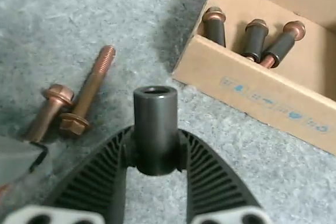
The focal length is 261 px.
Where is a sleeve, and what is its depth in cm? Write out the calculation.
Location: (155, 120)
Edges: (153, 85), (158, 175)
Apparent span = sqrt((158 - 153)^2 + (175 - 85)^2) = 90 px
True span ≈ 4.0 cm
Distance = focal length * true span / apparent span = 261 * 4.0 / 90 = 11.6 cm
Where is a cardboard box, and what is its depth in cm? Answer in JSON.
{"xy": [269, 101], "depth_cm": 18.1}
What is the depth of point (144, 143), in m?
0.113
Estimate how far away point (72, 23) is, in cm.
20.3
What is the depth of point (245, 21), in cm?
25.6
